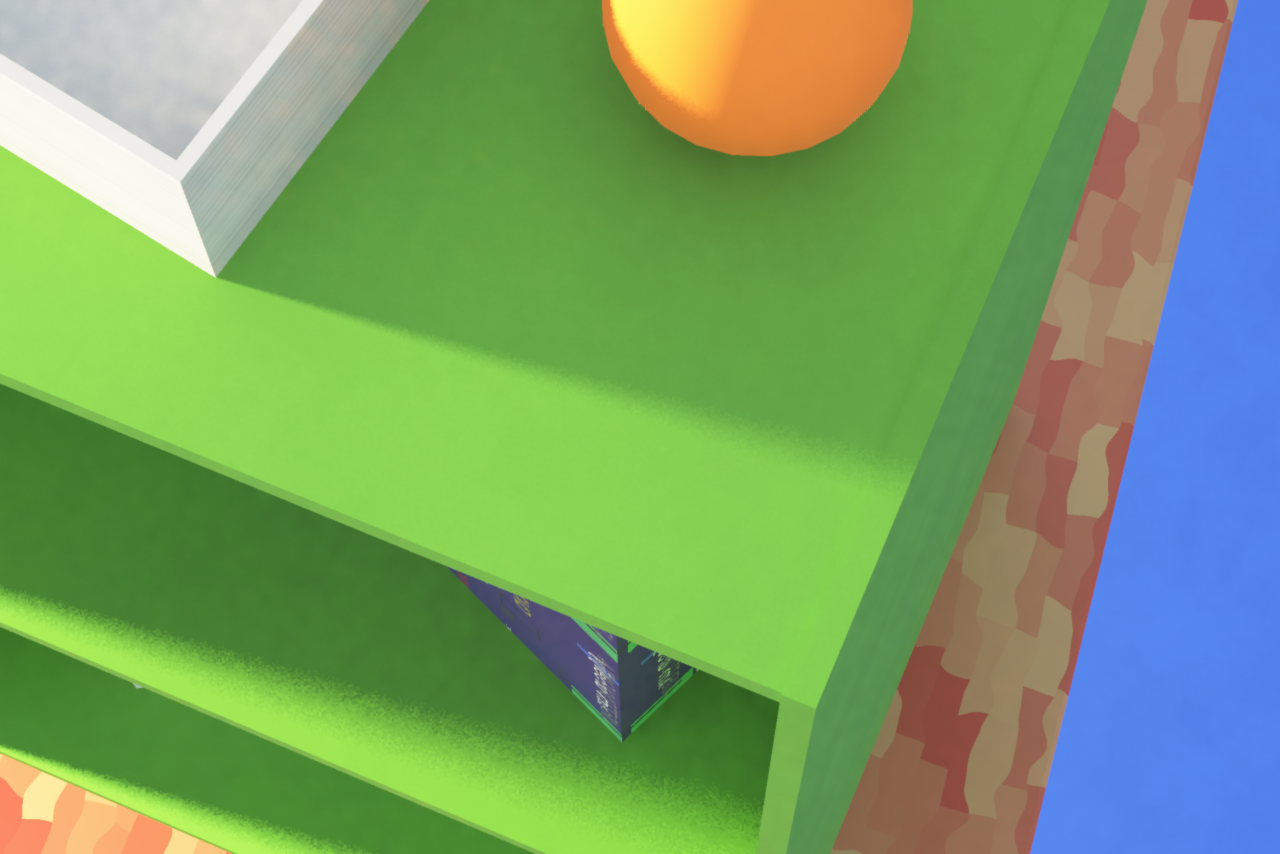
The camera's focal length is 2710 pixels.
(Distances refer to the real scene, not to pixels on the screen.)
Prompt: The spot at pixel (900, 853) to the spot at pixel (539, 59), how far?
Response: about 543 mm

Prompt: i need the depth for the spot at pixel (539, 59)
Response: about 570 mm

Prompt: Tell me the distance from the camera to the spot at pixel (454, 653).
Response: about 794 mm

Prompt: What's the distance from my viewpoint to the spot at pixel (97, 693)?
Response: about 1059 mm

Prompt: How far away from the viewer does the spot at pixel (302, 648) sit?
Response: about 795 mm

